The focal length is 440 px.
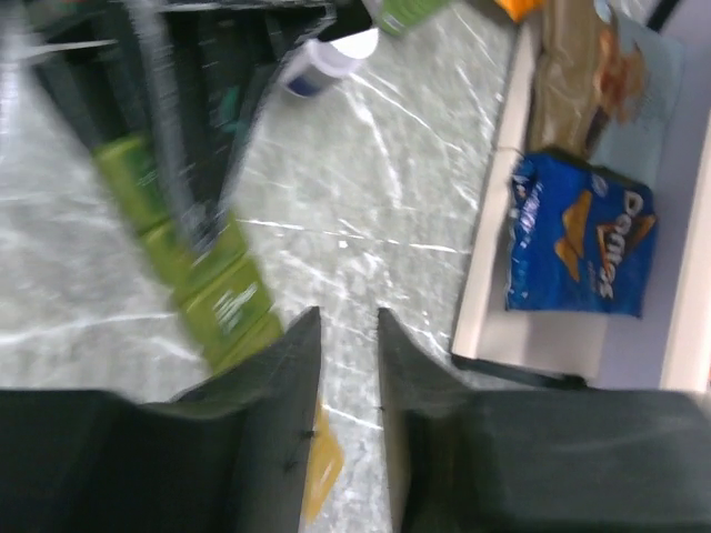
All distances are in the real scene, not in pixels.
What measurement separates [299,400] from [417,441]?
0.06 metres

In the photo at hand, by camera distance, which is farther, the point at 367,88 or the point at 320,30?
the point at 367,88

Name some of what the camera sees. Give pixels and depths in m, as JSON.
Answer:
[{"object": "strip", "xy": [194, 261], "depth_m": 0.161}]

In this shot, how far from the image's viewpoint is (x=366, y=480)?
43.3 cm

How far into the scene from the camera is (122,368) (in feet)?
1.03

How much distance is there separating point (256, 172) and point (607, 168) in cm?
41.4

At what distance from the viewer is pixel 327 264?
394 mm

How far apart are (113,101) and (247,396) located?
5.35 inches

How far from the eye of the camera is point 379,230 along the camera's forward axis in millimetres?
420

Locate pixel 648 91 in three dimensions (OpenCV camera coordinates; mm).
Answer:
(351, -213, 533)

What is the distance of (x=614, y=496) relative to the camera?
3.0 centimetres

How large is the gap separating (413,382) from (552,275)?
420 mm

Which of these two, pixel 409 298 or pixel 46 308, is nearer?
pixel 46 308

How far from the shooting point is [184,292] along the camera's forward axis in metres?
0.16

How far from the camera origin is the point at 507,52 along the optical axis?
19.34 inches

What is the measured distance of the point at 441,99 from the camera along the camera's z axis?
44.8 cm

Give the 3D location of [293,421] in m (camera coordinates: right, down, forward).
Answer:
(-0.015, 0.035, 0.096)

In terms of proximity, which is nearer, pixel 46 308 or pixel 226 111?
pixel 226 111
